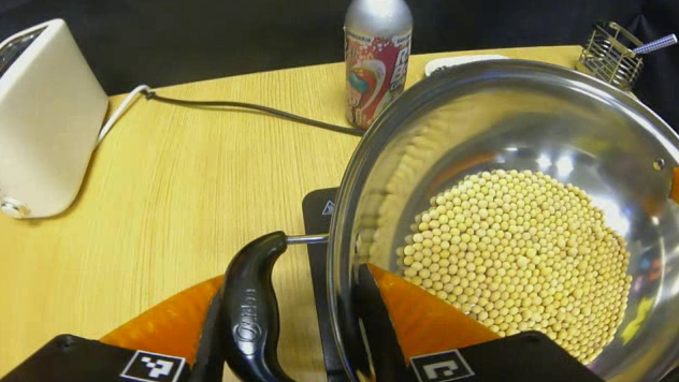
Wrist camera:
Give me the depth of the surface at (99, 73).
433 millimeters
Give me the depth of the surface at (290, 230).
282 millimeters
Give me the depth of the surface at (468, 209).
210 millimeters
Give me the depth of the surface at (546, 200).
212 millimeters
